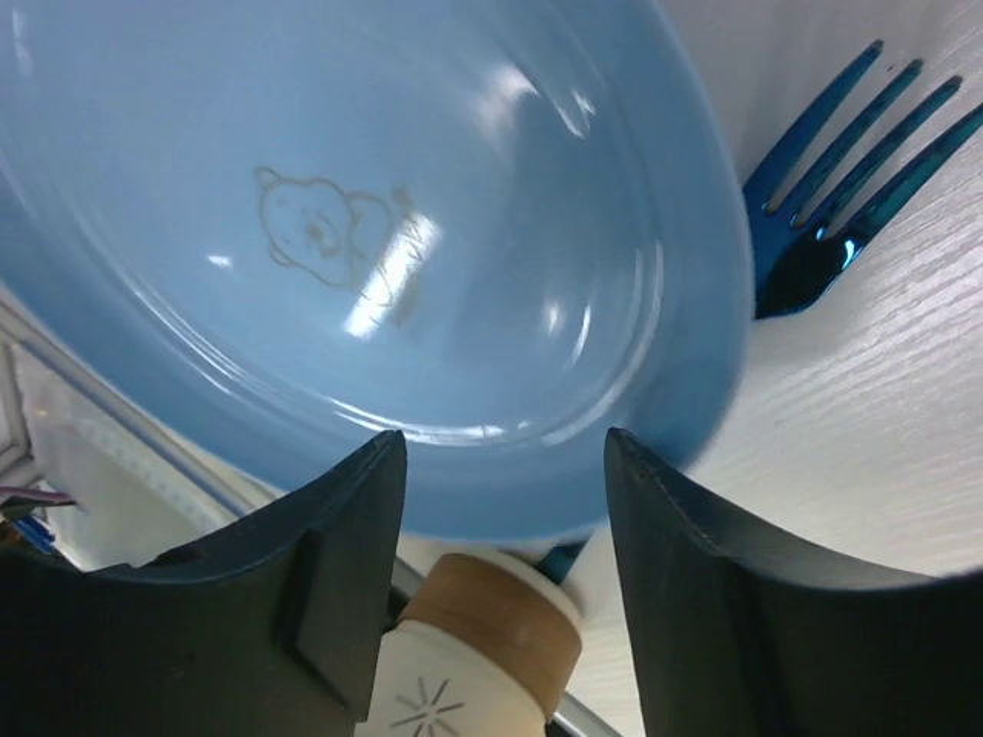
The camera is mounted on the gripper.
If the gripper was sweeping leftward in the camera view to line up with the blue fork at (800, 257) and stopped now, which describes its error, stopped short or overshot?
overshot
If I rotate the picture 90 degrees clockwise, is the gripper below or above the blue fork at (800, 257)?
above
